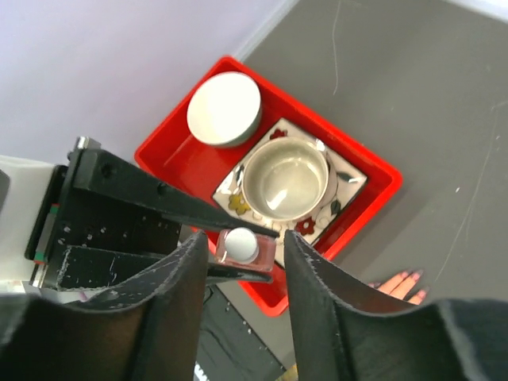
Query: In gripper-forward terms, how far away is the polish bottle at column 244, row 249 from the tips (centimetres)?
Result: 0.9 cm.
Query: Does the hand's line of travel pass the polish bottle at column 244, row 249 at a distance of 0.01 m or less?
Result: No.
